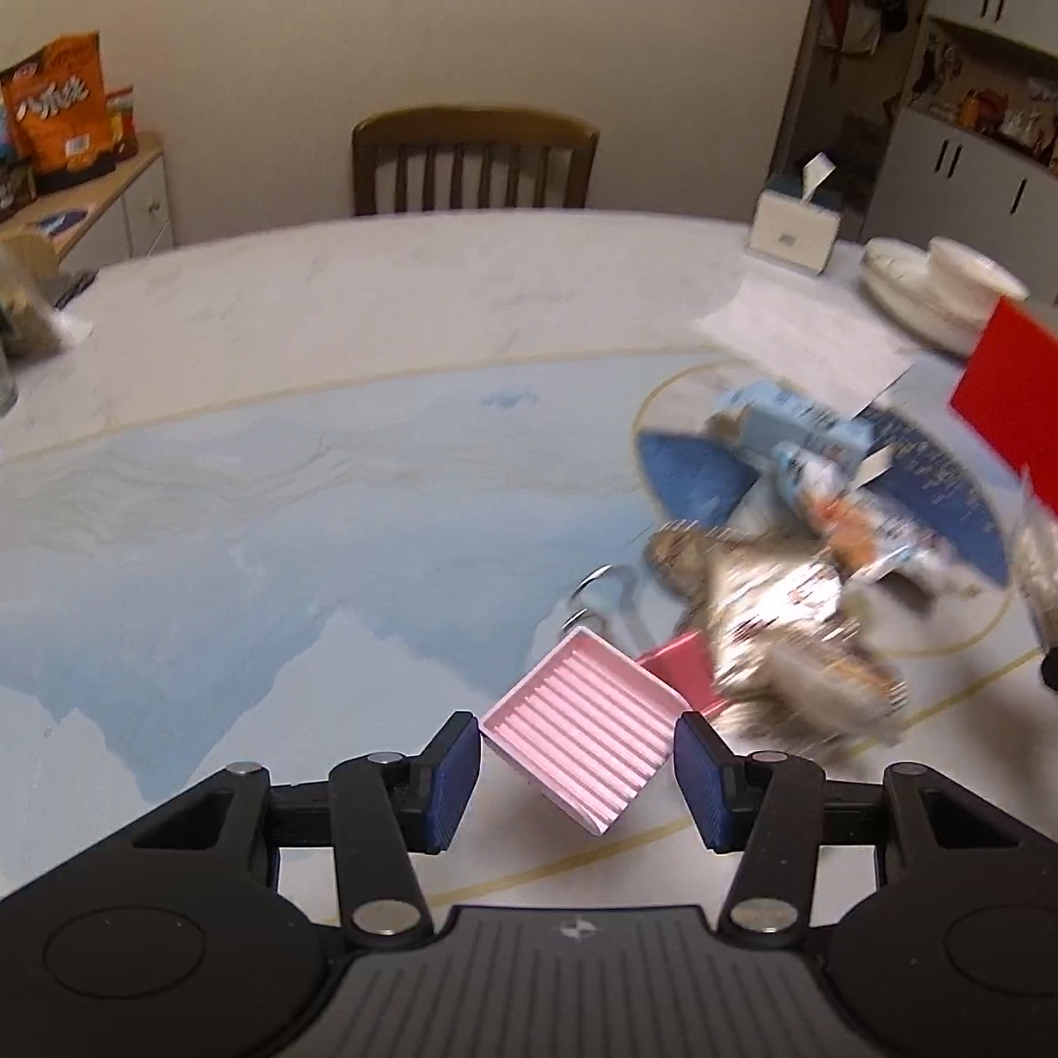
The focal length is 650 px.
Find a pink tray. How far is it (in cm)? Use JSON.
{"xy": [589, 731], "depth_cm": 16.1}
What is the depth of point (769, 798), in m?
0.09
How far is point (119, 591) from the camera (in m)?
0.24
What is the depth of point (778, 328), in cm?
47.7
